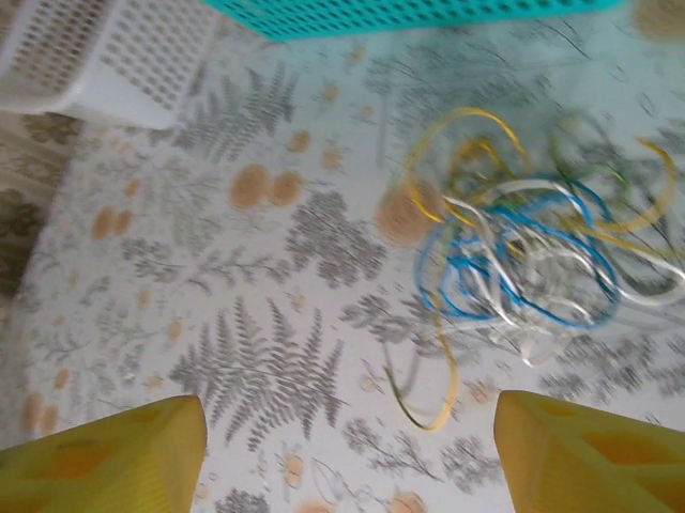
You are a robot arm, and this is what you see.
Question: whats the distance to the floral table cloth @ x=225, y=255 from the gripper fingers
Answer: approx. 25.9 centimetres

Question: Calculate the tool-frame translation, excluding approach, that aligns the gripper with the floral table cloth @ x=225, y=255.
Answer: left 9.5 centimetres, then down 6.8 centimetres

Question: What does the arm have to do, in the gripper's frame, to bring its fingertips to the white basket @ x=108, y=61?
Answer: left 19.1 centimetres, then up 7.3 centimetres, then forward 30.3 centimetres

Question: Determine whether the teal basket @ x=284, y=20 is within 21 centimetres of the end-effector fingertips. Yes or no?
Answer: no

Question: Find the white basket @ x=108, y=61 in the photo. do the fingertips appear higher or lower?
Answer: lower

